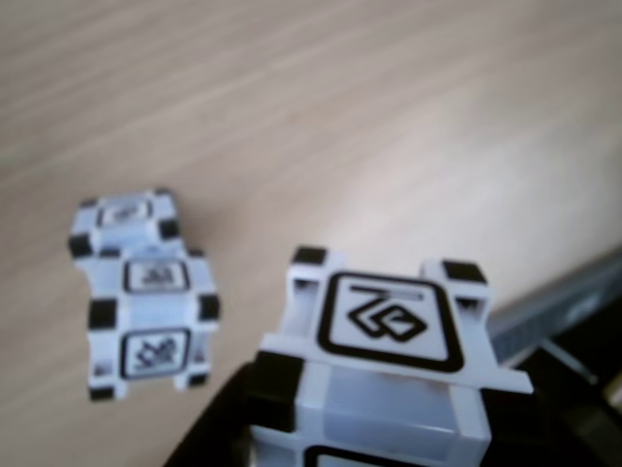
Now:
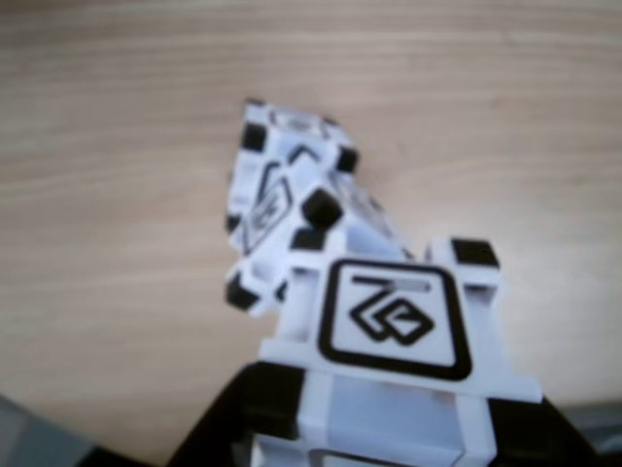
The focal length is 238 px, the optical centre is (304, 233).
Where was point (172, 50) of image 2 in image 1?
[263, 51]
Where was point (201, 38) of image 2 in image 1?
[283, 30]
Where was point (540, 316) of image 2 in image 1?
out of view
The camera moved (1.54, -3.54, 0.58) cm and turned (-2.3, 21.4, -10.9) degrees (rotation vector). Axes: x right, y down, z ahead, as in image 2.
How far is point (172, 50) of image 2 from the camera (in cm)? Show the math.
Match in image 1: (263, 51)
Lens distortion: small
Corrected for the turn = (263, 51) rotated by (2.3, -21.4, 10.9) degrees = (202, -2)
Disparity in y = -2 - 50 = -52 px
Pixels from centre = -2 - 233 = -235 px
Depth = (focal length * move down - pixels from centre * move ahead) / disparity = (238 * (-3.54) - (-235) * 0.58) / (-52) = (-842.52 - (-136.3)) / (-52) = -706.22 / (-52) = 13.6 cm
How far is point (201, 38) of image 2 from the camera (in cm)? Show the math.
Match in image 1: (283, 30)
Lens distortion: small
Corrected for the turn = (283, 30) rotated by (2.3, -21.4, 10.9) degrees = (231, -13)
Disparity in y = -13 - 38 = -51 px
Pixels from centre = -13 - 233 = -246 px
Depth = (focal length * move down - pixels from centre * move ahead) / disparity = (238 * (-3.54) - (-246) * 0.58) / (-51) = (-842.52 - (-142.68)) / (-51) = -699.84 / (-51) = 13.7 cm
